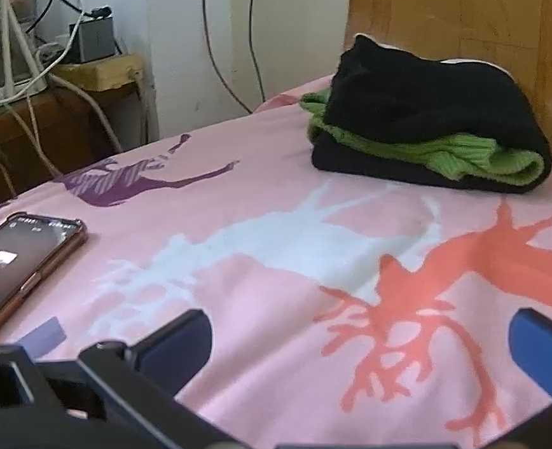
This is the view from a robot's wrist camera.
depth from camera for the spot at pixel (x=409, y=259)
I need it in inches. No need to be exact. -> ~9 inches
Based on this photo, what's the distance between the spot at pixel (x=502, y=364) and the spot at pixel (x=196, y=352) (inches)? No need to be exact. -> ~5 inches
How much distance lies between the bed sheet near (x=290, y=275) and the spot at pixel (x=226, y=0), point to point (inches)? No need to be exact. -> ~22 inches
